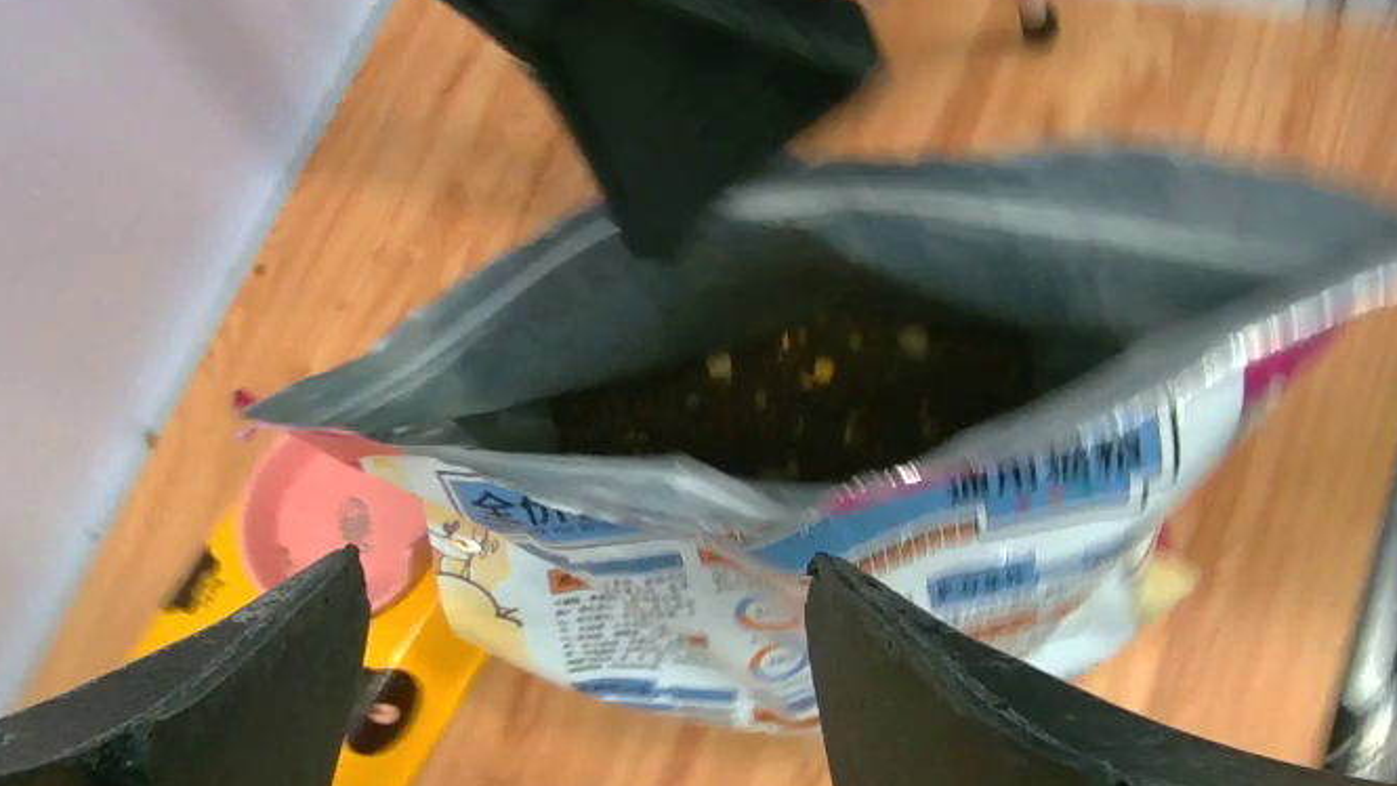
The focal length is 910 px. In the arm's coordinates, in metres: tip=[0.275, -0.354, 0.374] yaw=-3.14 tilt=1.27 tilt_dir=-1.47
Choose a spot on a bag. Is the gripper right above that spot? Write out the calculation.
Bag: at (1156, 276)
Where the gripper would land: (772, 716)
Gap right in the picture ≈ 0.118 m
Gap up in the picture ≈ 0.085 m
Picture right, in the arm's axes = (cos(yaw), sin(yaw)) = (cos(-3.14), sin(-3.14)) = (-1.000, -0.002)
Picture up, in the arm's axes = (-sin(yaw), cos(yaw)) = (0.002, -1.000)
Move = gap right · picture right + gap up · picture up = 0.118 · (-1.000, -0.002) + 0.085 · (0.002, -1.000) = (-0.118, -0.085) m
Goal = tip + move = (0.275, -0.354) + (-0.118, -0.085) = (0.157, -0.439) m
Distance to move = √((-0.118)² + (-0.085)²) = 0.145 m
Lined up (within 0.02 m)? 0.145 ≥ 0.02, so no
